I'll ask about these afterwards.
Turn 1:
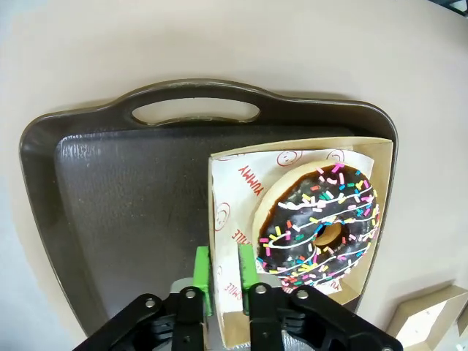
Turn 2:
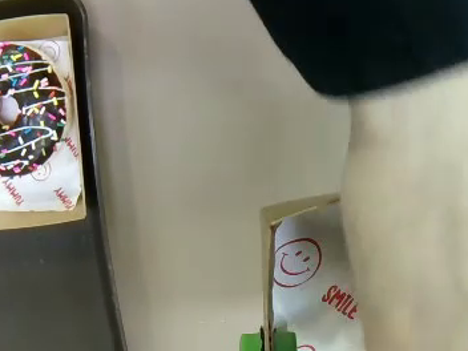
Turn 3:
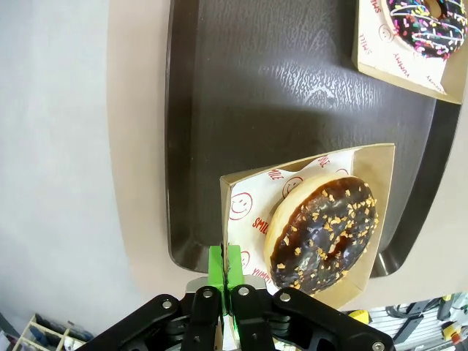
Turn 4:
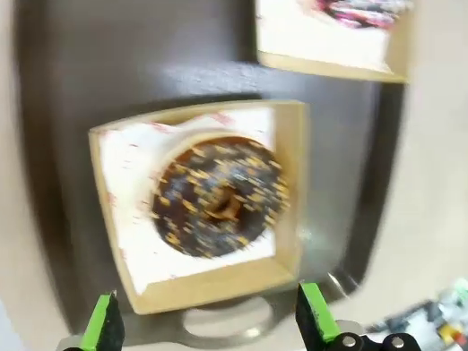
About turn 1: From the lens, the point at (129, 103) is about 151 mm away.
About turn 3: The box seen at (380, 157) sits 170 mm from the camera.
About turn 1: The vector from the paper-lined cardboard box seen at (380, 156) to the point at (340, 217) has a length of 56 mm.
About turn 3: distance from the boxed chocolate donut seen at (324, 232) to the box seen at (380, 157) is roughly 72 mm
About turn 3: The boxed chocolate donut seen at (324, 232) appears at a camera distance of 151 mm.
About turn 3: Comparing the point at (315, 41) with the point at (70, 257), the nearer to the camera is the point at (315, 41).
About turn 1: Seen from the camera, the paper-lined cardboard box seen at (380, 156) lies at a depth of 167 mm.
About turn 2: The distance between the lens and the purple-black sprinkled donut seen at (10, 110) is 306 mm.
